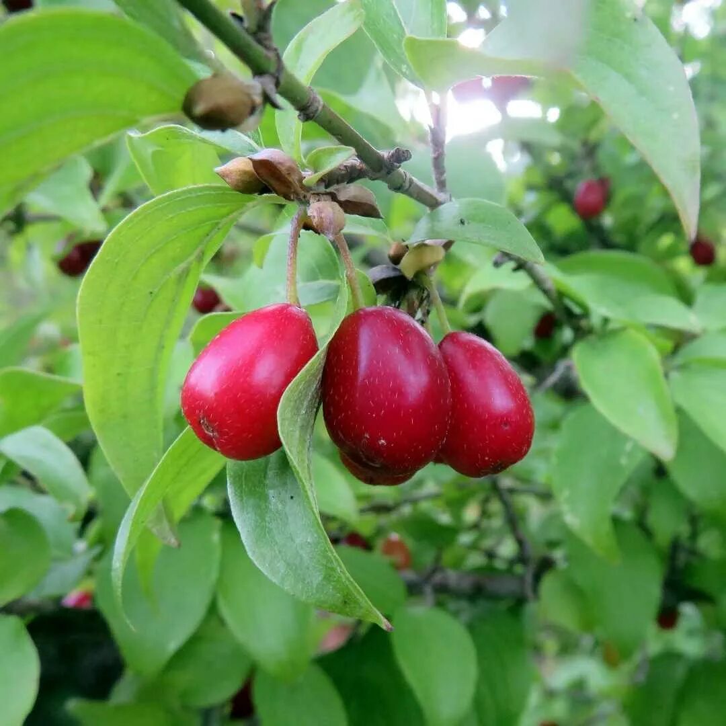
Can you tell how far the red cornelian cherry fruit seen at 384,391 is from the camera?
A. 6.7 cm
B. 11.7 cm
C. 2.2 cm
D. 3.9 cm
B. 11.7 cm
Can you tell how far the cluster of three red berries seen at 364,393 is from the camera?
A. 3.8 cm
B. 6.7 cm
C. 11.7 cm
C. 11.7 cm
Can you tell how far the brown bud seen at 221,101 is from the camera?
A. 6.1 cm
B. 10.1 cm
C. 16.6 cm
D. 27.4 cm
B. 10.1 cm
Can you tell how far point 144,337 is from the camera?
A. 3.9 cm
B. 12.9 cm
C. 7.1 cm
B. 12.9 cm
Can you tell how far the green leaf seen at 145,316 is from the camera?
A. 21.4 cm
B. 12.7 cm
B. 12.7 cm
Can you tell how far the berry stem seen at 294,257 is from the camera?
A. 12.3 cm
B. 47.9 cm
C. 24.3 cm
A. 12.3 cm
